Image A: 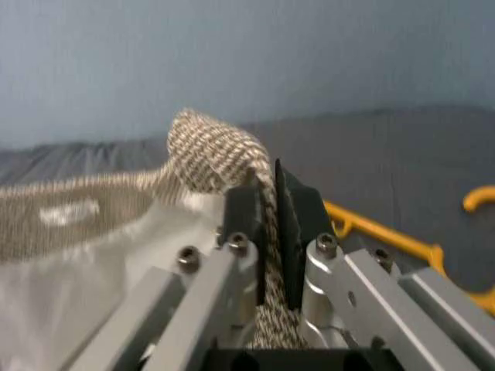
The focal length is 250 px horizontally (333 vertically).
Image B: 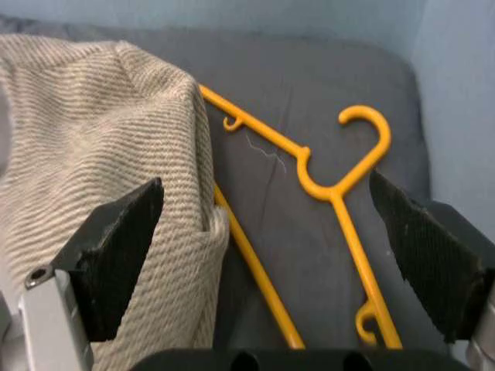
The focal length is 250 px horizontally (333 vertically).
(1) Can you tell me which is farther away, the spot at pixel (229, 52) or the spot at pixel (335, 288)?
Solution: The spot at pixel (229, 52)
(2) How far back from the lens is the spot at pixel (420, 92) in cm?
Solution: About 34.7 centimeters
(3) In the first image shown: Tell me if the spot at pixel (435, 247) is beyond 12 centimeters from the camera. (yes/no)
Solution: Yes
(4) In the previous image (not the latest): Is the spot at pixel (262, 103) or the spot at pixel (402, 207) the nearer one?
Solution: The spot at pixel (402, 207)
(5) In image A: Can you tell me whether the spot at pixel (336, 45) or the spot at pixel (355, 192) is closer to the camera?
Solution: The spot at pixel (355, 192)
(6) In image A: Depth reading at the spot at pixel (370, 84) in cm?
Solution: About 43.6 centimeters
